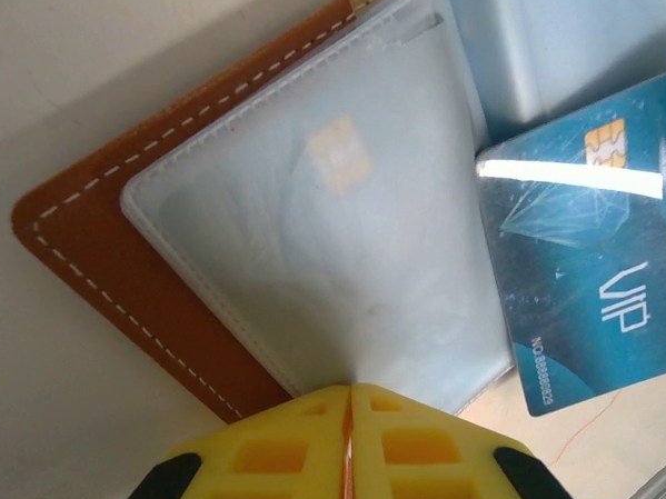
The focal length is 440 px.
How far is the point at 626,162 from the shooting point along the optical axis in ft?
0.293

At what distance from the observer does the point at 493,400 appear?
13.3 centimetres

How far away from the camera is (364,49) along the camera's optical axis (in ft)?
0.231

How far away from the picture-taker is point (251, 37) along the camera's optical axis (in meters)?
0.069

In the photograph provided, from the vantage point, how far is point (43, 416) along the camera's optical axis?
7.4 centimetres

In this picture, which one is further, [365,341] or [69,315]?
[365,341]

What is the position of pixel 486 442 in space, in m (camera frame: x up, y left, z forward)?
(-0.029, -0.023, 0.065)

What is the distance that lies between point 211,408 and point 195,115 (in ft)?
0.176

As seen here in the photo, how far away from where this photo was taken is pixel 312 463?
6.1cm

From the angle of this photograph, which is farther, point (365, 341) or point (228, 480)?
point (365, 341)

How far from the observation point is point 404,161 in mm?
80

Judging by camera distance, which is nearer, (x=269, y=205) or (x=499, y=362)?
(x=269, y=205)

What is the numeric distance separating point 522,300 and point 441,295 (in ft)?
0.077

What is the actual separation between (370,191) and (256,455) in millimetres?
48

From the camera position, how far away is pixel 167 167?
0.064m

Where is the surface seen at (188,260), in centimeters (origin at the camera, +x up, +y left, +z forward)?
(-0.2, 2.3, 7.0)

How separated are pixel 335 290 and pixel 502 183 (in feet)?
0.133
